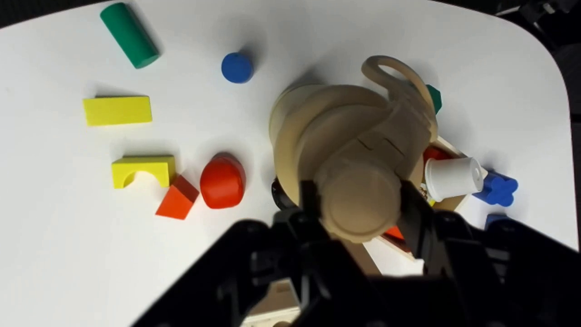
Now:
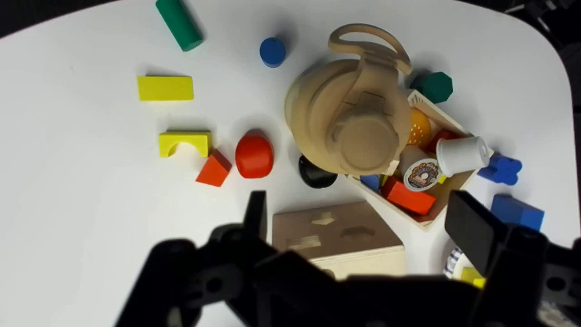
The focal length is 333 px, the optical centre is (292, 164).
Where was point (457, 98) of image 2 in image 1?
[446, 112]
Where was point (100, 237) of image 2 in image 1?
[52, 277]
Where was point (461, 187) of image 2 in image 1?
[453, 210]
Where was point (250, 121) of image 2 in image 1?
[218, 143]
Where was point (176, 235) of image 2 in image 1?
[140, 271]
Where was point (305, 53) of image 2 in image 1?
[277, 66]
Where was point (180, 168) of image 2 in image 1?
[139, 198]
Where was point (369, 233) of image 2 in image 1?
hidden
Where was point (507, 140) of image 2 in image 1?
[501, 155]
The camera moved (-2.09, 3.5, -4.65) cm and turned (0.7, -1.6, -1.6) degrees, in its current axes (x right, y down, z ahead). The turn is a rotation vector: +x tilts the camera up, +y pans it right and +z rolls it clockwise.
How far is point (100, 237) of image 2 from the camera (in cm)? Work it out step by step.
Match in image 1: (52, 277)
Lens distortion: small
Without the rotation = (52, 277) rotated by (-0.7, 1.6, 1.6) degrees = (62, 273)
Disparity in x = 62 − 100 = -38 px
Pixels from centre = 62 − 292 = -230 px
Depth = (focal length × move right − pixels from centre × move ahead) ÷ disparity = (333 × (-2.09) − (-230) × (-4.65)) ÷ (-38) = (-695.97 − 1069.5) ÷ (-38) = -1765.47 ÷ (-38) = 46.5 cm
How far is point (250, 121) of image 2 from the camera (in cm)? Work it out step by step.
Match in image 1: (218, 143)
Lens distortion: small
Without the rotation = (218, 143) rotated by (-0.7, 1.6, 1.6) degrees = (228, 145)
Disparity in y = 145 − 121 = 24 px
Pixels from centre = 145 − 164 = -19 px
Depth = (focal length × move down − pixels from centre × move ahead) ÷ disparity = (333 × 3.5 − (-19) × (-4.65)) ÷ 24 = (1165.5 − 88.35) ÷ 24 = 1077.15 ÷ 24 = 44.9 cm
